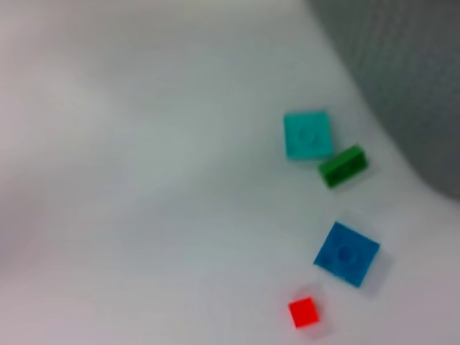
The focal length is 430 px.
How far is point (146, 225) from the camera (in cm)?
31.1
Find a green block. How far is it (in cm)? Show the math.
Position in the image: (343, 164)
Edges: (323, 178), (364, 153)
Size in pixels = √((364 - 323)² + (178 - 153)²) = 48 px
Physical size ≈ 3.2 cm
Depth = focal length × physical size / size in pixels = 430 × 3.2 / 48 = 28.7 cm
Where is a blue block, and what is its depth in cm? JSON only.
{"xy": [347, 254], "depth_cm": 28.1}
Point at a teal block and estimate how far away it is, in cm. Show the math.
Position in the image: (307, 134)
Edges: (306, 111), (310, 160)
Size in pixels = √((310 - 306)² + (160 - 111)²) = 49 px
Physical size ≈ 3.6 cm
Depth = focal length × physical size / size in pixels = 430 × 3.6 / 49 = 31.6 cm
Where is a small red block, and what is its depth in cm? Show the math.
Position in the image: (303, 313)
Edges: (292, 316), (317, 308)
Size in pixels = √((317 - 292)² + (316 - 308)²) = 26 px
Physical size ≈ 1.7 cm
Depth = focal length × physical size / size in pixels = 430 × 1.7 / 26 = 28.1 cm
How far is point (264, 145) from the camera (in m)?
0.318
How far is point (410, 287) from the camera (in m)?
0.279
